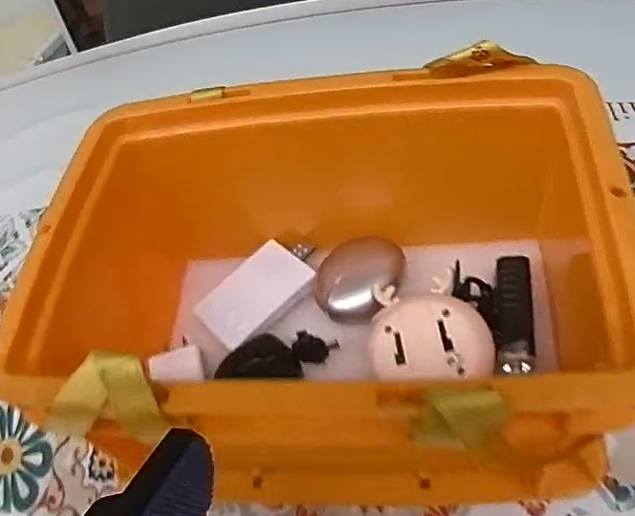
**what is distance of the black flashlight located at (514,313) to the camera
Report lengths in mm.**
Approx. 320 millimeters

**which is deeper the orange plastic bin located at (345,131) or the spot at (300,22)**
The spot at (300,22)

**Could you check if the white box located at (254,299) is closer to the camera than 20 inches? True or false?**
True

